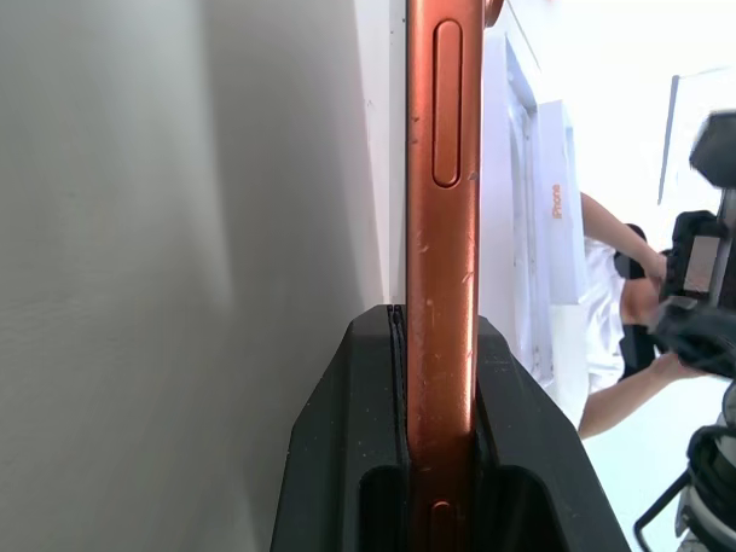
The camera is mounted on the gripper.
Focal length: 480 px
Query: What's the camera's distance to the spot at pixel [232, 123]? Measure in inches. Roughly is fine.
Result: approximately 4 inches
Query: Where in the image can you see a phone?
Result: [441, 132]
